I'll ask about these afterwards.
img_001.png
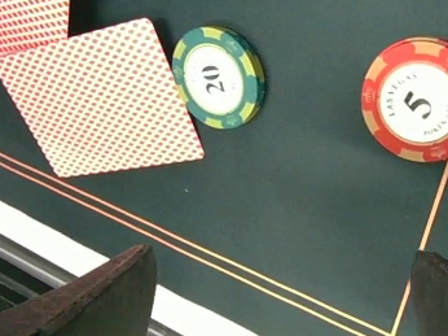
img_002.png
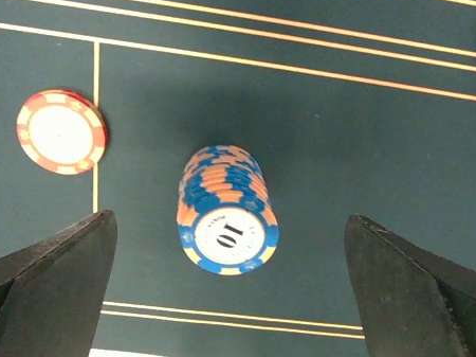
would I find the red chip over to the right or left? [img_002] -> left
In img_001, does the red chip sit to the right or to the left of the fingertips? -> right
